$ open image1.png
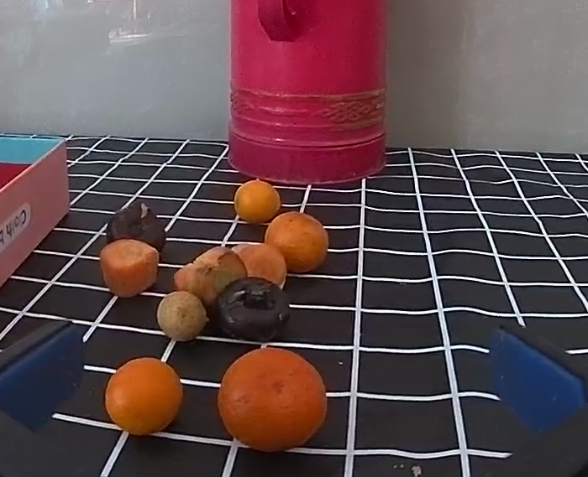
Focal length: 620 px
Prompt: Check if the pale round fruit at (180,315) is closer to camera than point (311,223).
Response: yes

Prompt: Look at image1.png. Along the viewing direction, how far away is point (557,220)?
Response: 0.459 m

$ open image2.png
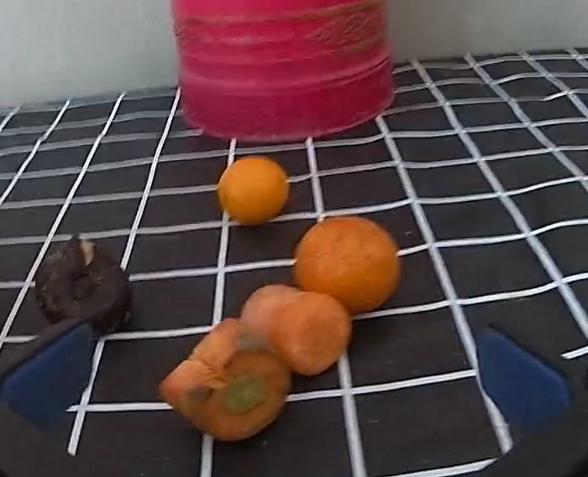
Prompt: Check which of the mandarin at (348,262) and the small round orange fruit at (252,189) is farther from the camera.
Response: the small round orange fruit

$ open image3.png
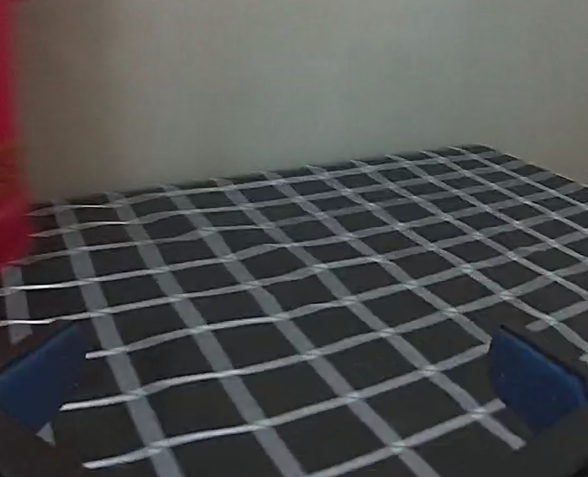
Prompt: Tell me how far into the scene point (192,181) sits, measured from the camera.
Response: 0.545 m

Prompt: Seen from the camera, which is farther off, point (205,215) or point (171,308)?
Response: point (205,215)

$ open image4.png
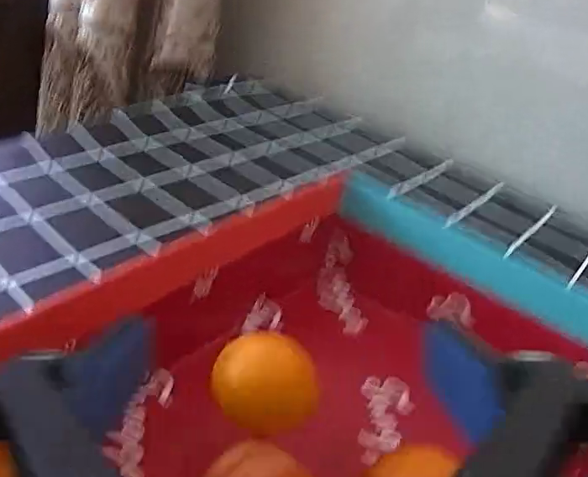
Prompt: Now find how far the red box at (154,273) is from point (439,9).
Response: 0.393 m

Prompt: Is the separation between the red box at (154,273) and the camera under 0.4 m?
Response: yes

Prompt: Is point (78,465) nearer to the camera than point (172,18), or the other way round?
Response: point (78,465)

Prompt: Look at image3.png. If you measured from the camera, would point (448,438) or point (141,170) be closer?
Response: point (448,438)

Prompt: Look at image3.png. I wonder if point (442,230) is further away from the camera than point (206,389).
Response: yes

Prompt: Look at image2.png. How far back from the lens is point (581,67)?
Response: 0.439 m

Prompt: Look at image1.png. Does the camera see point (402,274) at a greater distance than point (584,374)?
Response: yes

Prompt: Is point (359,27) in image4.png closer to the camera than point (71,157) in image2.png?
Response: no

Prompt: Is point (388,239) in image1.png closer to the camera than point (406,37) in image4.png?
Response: yes

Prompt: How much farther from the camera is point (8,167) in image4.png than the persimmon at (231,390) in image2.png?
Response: 0.189 m

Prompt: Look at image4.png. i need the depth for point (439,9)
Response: 0.505 m

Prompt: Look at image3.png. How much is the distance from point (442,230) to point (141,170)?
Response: 0.254 m

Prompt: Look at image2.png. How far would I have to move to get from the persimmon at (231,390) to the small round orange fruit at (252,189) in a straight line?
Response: 0.126 m

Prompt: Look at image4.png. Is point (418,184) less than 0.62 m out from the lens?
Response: yes

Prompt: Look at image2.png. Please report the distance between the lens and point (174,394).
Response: 0.180 m

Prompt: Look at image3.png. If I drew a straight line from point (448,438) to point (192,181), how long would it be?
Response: 0.358 m

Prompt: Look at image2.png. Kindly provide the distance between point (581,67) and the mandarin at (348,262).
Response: 0.331 m

